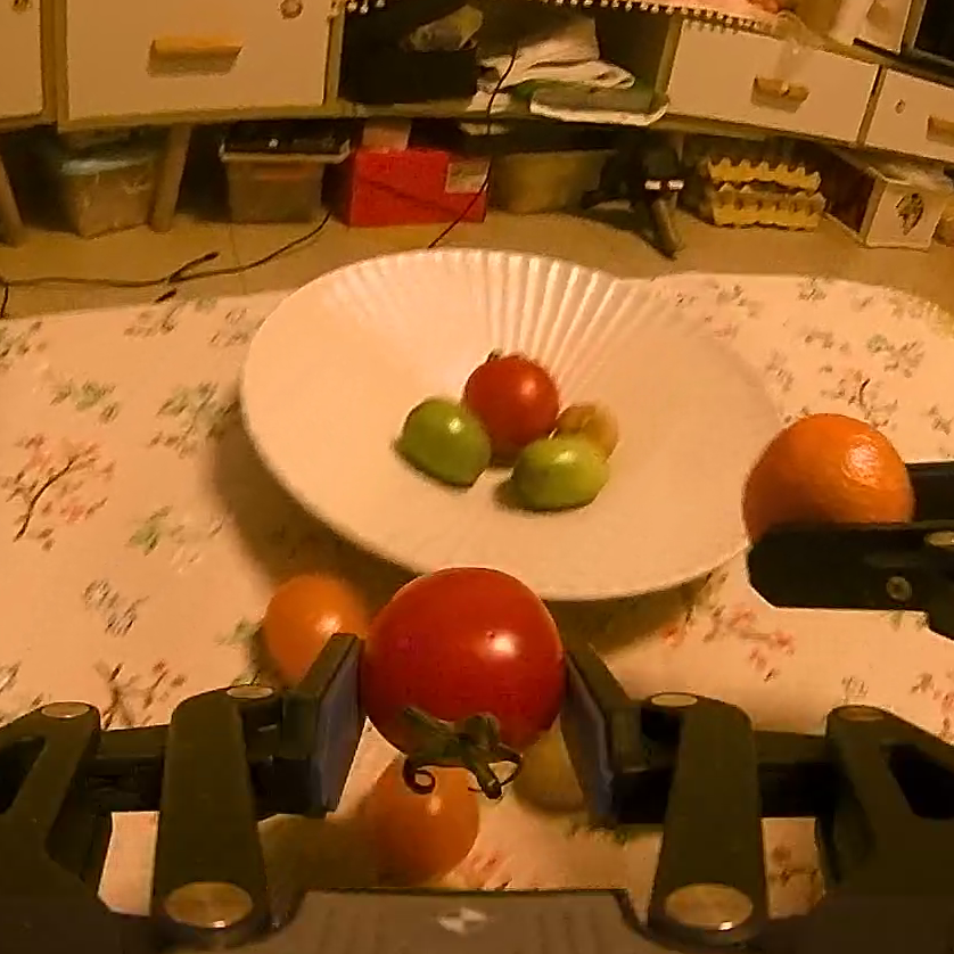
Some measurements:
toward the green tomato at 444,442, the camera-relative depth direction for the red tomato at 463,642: farther
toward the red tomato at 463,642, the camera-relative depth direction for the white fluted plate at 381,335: closer
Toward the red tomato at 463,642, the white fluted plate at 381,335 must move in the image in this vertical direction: down.
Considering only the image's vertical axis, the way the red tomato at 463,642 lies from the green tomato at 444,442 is down.
